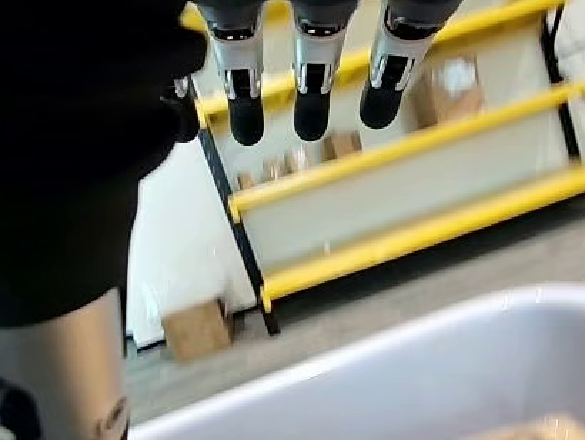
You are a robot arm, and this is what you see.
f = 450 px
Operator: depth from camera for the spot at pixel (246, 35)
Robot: Roughly 0.150 metres.
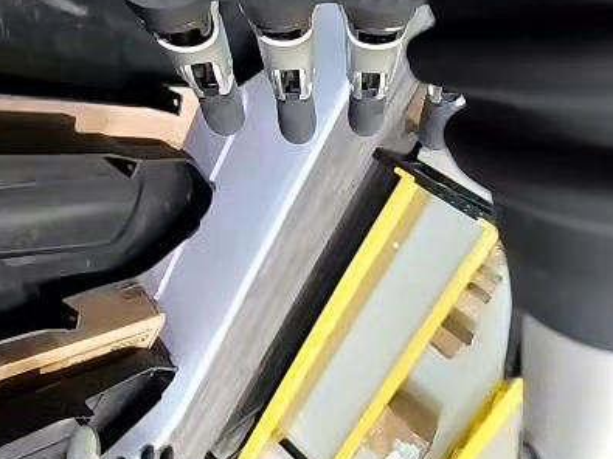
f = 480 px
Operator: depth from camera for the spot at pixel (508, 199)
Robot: Roughly 0.063 metres.
